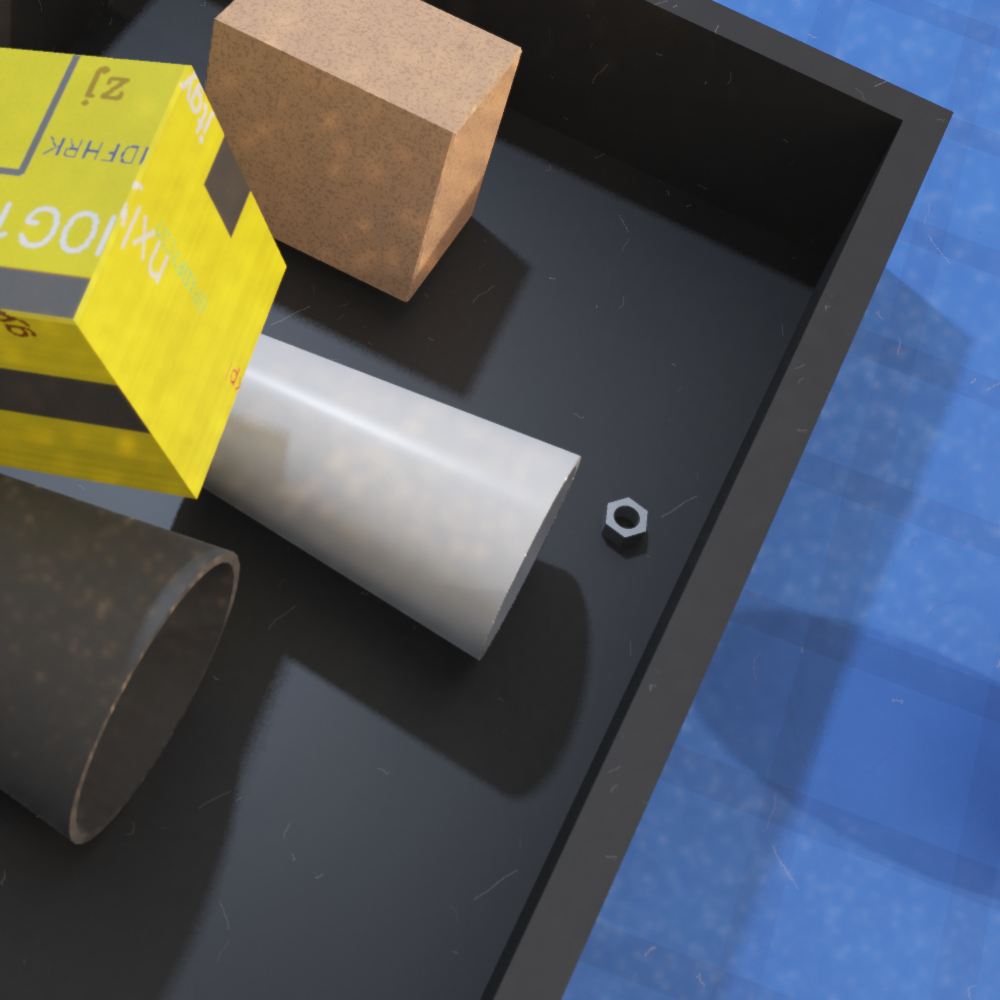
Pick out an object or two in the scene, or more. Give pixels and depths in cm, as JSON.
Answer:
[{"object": "box", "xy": [360, 126], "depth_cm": 51.4}]

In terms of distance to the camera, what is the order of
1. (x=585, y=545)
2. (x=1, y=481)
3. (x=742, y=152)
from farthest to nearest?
(x=742, y=152) → (x=585, y=545) → (x=1, y=481)

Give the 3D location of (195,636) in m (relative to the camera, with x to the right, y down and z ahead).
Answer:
(-0.085, 0.038, 0.471)

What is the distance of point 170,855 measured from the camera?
457 mm

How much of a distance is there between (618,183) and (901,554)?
6.65 inches

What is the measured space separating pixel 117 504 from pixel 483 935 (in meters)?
0.17

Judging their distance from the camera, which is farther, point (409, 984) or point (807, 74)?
point (807, 74)

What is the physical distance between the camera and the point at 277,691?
487 mm

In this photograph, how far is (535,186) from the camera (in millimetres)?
603

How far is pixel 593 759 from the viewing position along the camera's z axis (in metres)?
0.49

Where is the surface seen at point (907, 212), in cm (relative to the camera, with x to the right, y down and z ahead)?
(12.7, -9.0, 52.8)

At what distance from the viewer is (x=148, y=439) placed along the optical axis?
39.1cm

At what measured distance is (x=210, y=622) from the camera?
1.537 feet

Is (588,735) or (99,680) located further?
(588,735)

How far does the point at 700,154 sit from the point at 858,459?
12.2 cm

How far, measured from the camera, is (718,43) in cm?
55.7

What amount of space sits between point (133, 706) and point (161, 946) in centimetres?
6.7

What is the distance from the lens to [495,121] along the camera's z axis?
0.55 metres
